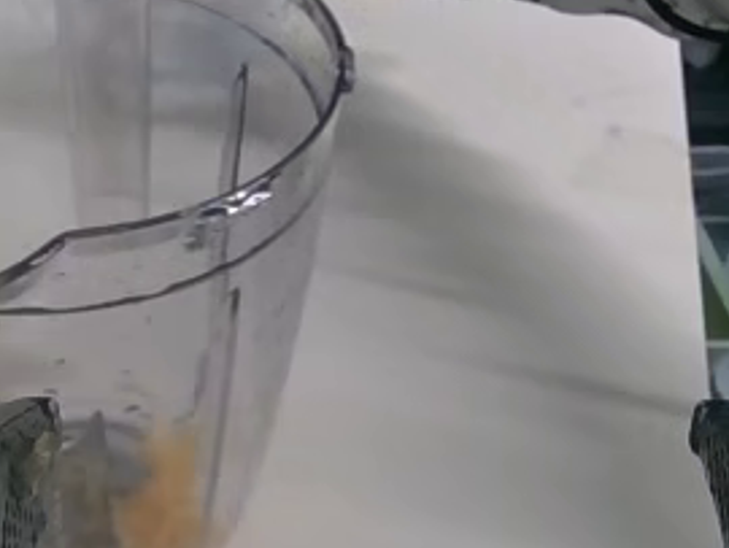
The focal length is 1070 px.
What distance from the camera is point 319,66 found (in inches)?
9.41

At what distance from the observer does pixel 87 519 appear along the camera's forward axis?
0.810 feet

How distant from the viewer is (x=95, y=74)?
0.937 feet

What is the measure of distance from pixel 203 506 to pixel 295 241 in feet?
0.297

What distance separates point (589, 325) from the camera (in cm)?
44.3

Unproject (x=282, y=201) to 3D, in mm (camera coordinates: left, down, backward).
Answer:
(16, -14, -203)

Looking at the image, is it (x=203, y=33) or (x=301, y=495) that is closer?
(x=203, y=33)

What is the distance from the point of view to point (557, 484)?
1.238 ft

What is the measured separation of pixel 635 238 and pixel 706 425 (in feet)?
1.323

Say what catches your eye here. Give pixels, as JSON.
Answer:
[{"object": "jar", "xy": [49, 211]}]

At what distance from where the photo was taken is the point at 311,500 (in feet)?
1.162

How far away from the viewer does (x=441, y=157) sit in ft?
1.680

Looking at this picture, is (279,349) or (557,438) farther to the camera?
(557,438)

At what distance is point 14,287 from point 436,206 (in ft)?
1.052

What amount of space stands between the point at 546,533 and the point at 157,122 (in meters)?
0.187

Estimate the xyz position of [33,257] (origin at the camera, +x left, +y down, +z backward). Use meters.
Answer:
(0.056, -0.003, -0.176)

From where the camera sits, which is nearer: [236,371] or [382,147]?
[236,371]

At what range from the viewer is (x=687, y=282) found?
1.565ft
